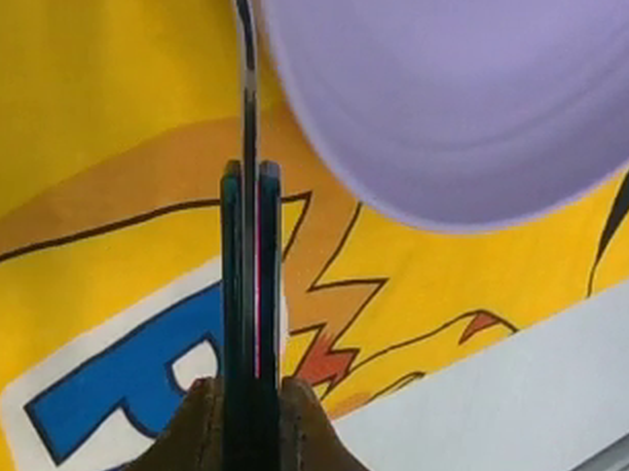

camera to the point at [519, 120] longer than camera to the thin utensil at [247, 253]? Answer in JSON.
{"value": true}
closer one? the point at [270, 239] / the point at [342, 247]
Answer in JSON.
{"value": "point at [270, 239]"}
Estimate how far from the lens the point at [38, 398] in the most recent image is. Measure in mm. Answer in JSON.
{"value_mm": 181}
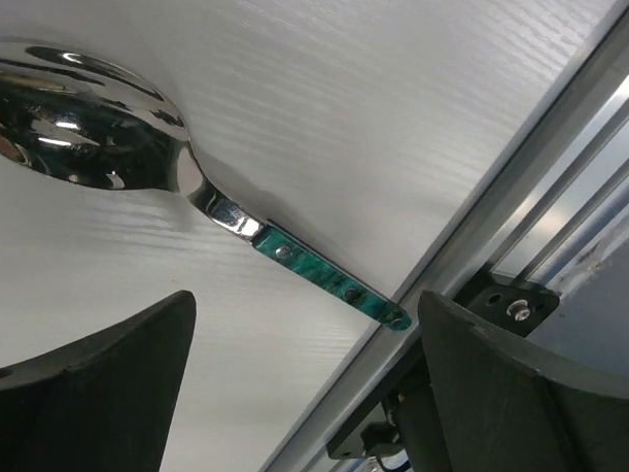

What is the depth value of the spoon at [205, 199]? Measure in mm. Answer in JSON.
{"value_mm": 139}
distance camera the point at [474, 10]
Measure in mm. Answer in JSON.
{"value_mm": 131}
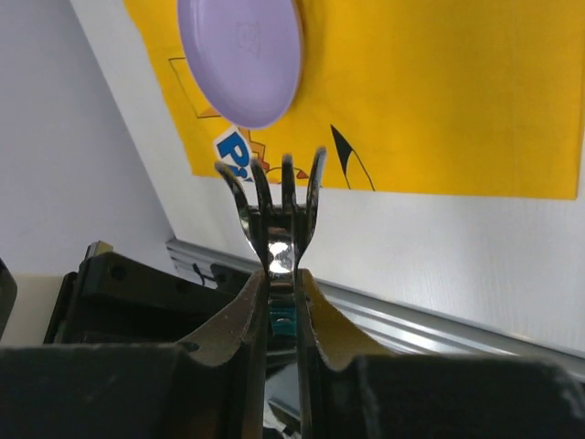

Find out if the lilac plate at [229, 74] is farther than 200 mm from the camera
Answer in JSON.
{"value": true}
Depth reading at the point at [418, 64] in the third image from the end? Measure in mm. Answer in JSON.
{"value_mm": 197}
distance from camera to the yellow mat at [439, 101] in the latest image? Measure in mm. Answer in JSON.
{"value_mm": 306}
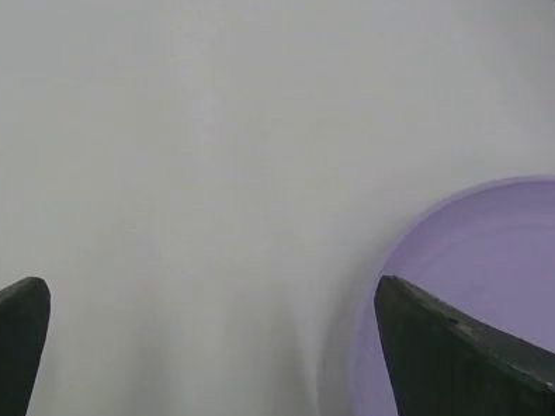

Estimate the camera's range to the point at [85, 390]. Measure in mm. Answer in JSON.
{"value_mm": 205}
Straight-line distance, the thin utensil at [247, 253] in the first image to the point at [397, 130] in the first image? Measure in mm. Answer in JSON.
{"value_mm": 93}
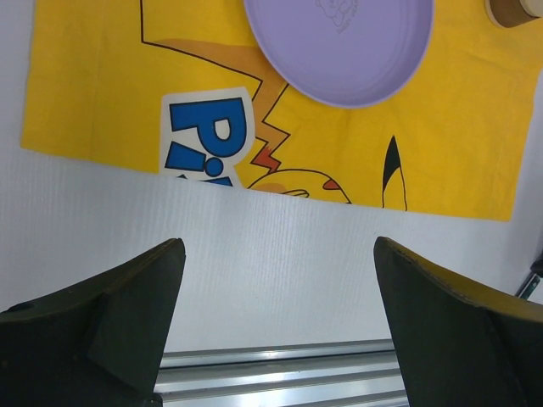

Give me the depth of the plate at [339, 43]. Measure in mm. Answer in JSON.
{"value_mm": 321}
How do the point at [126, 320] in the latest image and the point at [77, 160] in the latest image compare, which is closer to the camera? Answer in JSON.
{"value": "point at [126, 320] in the latest image"}
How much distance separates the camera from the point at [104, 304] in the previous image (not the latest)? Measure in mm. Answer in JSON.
{"value_mm": 226}
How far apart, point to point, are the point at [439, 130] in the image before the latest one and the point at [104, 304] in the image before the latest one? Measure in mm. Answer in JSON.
{"value_mm": 193}
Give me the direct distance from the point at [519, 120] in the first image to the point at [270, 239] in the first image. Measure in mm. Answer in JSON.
{"value_mm": 133}
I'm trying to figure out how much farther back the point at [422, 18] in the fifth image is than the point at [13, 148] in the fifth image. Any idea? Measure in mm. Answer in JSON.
{"value_mm": 91}
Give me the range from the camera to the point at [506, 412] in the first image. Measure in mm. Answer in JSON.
{"value_mm": 361}
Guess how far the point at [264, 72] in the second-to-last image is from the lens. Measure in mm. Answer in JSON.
{"value_mm": 316}
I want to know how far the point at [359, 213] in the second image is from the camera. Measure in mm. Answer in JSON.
{"value_mm": 173}
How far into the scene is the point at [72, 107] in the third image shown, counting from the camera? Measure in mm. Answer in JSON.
{"value_mm": 738}
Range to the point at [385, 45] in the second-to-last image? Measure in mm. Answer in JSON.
{"value_mm": 337}
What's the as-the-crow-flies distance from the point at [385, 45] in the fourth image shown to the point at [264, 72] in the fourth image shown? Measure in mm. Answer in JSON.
{"value_mm": 77}
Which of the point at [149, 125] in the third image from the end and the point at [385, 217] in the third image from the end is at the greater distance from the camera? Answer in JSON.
{"value": "point at [149, 125] in the third image from the end"}
